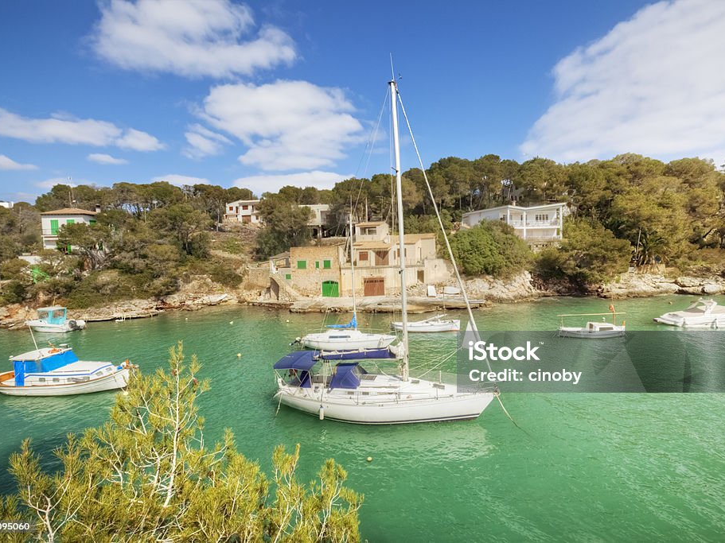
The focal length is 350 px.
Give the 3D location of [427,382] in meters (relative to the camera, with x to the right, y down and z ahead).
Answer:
(2.75, 4.63, 14.76)

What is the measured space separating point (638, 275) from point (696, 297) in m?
6.25

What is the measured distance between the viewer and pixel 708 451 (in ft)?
38.4

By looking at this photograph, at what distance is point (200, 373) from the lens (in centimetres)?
2050

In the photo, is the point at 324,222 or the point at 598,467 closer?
the point at 598,467

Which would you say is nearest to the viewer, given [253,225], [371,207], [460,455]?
[460,455]

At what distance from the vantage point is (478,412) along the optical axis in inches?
553

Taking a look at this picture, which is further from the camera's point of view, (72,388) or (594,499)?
(72,388)

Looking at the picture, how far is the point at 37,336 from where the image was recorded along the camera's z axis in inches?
1195

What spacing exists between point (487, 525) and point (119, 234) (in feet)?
157

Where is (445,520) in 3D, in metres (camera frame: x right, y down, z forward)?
(2.29, 6.86, 9.68)

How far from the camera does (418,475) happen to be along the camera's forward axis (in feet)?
37.4

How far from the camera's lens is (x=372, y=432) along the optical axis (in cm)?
1392

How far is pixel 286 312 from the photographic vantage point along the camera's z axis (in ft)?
123

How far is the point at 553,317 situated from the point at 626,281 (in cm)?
1747

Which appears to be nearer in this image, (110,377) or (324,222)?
(110,377)

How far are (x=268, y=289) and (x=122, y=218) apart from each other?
23.9 meters

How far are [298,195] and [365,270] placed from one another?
32.9m

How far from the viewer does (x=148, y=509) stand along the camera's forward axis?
176 inches

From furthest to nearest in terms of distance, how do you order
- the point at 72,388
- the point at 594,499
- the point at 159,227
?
the point at 159,227 → the point at 72,388 → the point at 594,499

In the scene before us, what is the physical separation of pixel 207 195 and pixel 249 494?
264 feet

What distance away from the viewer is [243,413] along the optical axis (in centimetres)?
1582

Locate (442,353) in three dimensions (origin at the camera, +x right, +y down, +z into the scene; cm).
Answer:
(509, 521, 2235)
